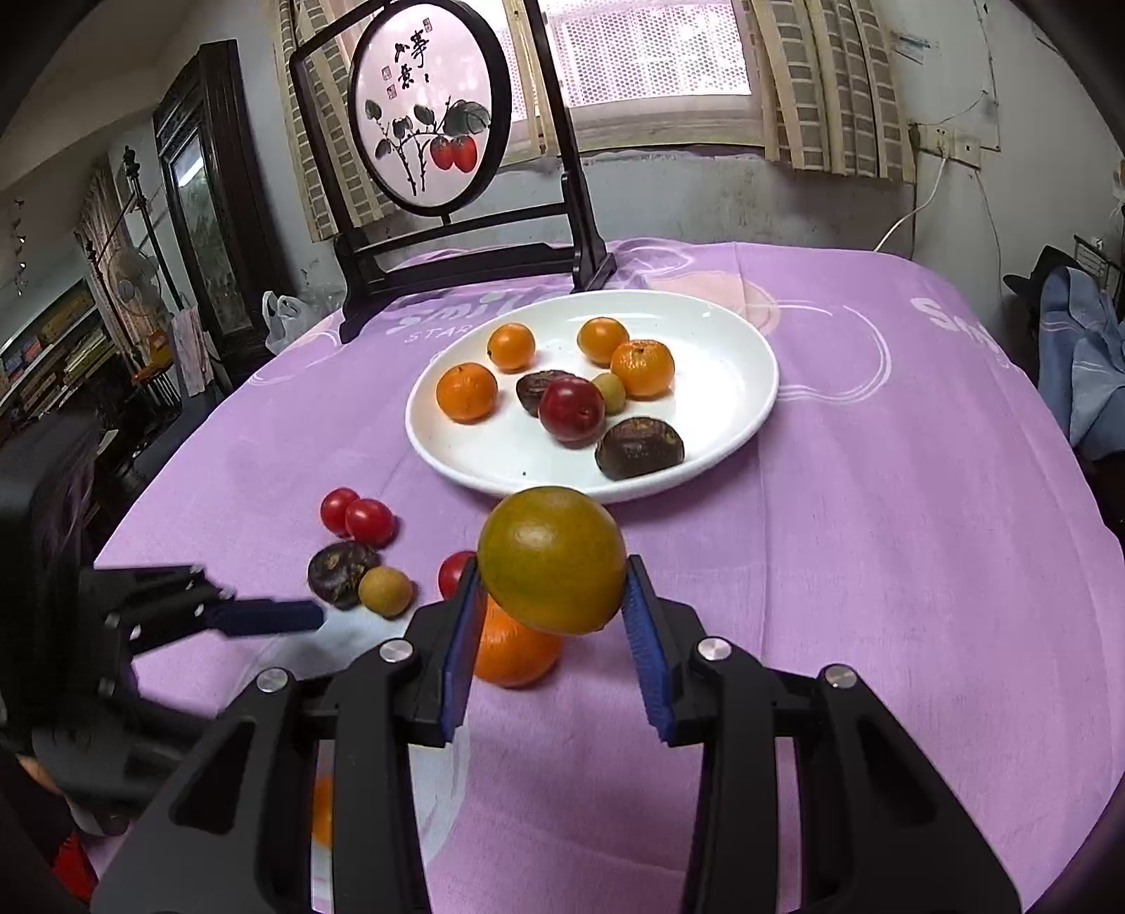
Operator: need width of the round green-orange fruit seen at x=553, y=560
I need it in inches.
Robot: 1.5 in.
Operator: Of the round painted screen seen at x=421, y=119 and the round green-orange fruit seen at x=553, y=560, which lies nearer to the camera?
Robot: The round green-orange fruit.
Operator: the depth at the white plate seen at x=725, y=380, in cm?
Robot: 27.7 cm.
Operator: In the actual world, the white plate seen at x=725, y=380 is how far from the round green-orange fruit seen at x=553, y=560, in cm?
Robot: 22.8 cm.
